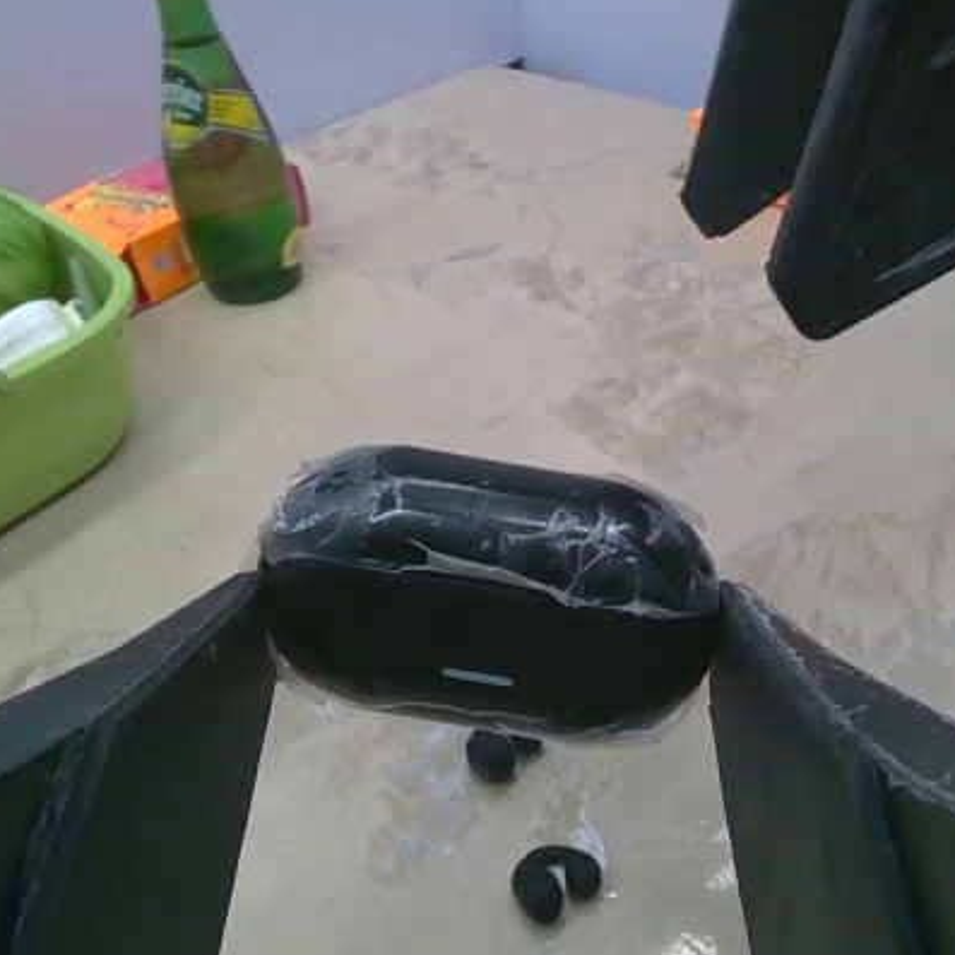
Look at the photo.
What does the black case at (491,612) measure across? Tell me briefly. Somewhere near 1.4 inches.
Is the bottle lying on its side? No, the bottle is standing upright.
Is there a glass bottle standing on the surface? Yes, there is.
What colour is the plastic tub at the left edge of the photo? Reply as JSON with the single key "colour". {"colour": "light green"}
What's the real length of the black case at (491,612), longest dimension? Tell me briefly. 2.5 inches end to end.
